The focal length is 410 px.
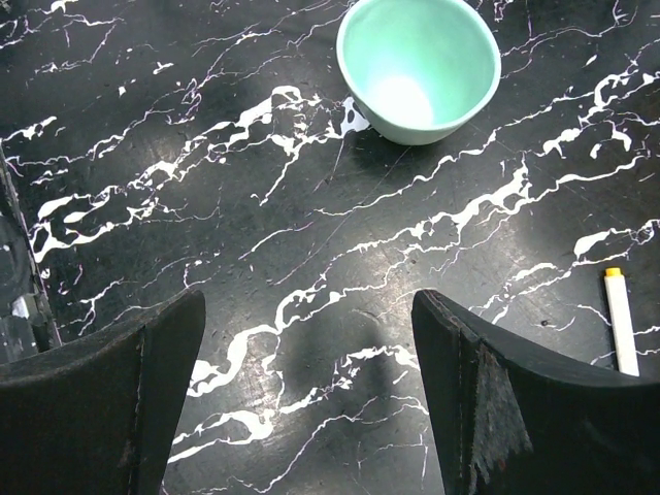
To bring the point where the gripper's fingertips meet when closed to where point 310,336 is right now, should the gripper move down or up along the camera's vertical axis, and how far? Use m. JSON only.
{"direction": "down", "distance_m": 0.037}

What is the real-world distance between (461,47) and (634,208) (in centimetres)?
15.3

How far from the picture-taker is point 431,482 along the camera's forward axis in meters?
0.23

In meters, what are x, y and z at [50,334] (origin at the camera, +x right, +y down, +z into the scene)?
(-0.186, 0.055, 0.266)

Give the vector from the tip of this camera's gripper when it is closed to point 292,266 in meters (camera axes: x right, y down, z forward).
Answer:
(-0.017, -0.007, 0.115)

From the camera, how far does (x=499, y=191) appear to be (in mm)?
268

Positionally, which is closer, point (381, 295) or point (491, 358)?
point (491, 358)

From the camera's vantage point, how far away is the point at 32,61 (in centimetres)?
30.8

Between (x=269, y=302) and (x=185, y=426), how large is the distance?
0.09 metres

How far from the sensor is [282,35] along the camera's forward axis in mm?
300

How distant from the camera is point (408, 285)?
0.26 m

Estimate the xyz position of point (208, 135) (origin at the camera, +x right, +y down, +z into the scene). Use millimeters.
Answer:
(-87, -82, 287)

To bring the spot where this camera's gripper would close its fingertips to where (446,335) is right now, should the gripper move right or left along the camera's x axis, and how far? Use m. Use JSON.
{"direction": "right", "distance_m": 0.040}

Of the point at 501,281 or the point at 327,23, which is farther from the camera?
the point at 327,23

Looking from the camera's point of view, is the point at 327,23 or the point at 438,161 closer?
the point at 438,161

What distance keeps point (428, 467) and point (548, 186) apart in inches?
7.61

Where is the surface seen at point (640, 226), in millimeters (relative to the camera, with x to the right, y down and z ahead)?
(200, -16, 258)

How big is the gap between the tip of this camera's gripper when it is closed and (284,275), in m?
0.12

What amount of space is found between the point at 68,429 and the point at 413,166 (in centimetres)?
24.6

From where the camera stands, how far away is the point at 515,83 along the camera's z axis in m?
0.28

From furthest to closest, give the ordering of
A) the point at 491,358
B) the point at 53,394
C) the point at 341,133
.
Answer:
the point at 341,133 → the point at 491,358 → the point at 53,394

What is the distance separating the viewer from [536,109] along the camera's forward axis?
27.8 centimetres

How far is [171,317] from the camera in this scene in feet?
0.38

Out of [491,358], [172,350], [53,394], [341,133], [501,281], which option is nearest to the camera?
[53,394]

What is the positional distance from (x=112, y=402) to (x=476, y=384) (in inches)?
3.08

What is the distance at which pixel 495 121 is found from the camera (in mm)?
278

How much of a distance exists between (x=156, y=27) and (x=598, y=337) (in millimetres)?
378
